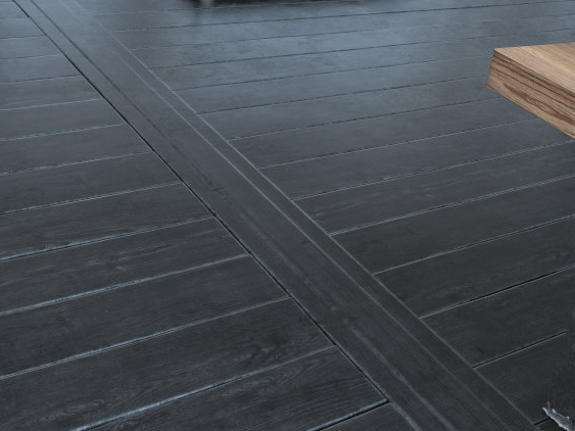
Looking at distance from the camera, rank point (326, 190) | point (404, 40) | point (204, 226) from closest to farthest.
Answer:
point (204, 226) → point (326, 190) → point (404, 40)

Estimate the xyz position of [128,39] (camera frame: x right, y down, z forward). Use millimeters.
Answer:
(-545, -603, 3098)

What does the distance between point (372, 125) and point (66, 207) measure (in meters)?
1.00

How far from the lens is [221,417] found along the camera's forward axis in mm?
1623

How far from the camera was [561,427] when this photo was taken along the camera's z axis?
1.68 metres

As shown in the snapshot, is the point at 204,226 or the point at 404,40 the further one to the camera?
the point at 404,40

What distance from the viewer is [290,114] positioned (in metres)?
2.73

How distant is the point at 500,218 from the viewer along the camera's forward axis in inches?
92.0

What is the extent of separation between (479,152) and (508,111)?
385mm

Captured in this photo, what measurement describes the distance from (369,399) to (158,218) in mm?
717

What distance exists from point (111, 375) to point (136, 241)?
436mm

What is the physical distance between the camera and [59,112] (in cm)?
255

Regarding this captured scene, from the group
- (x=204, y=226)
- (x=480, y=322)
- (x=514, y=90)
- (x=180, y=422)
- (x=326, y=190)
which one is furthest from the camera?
(x=326, y=190)

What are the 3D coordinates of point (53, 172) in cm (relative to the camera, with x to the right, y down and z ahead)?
(-57, -11, 227)

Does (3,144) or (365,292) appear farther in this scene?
(3,144)

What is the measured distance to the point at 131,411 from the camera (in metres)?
1.61

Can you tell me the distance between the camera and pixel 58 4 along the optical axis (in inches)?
129

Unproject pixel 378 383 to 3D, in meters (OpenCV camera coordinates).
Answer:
(0.17, 0.31, 1.73)

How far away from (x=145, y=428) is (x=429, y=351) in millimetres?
577

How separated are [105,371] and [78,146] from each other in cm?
87

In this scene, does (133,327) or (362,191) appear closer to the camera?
(133,327)

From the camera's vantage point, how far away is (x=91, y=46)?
2984 millimetres

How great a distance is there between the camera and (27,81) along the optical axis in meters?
2.70
